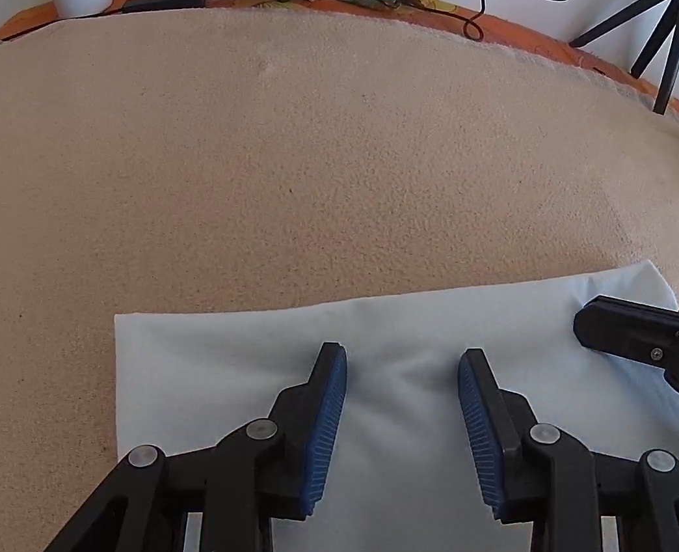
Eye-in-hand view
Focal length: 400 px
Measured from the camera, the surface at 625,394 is 0.133 meters away.
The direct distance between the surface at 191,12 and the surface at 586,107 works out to 0.320 meters.
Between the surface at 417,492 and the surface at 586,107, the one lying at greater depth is the surface at 586,107.
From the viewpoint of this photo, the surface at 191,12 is 0.226 meters away.
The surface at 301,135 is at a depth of 0.181 meters.
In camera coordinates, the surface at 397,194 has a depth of 0.172 meters.
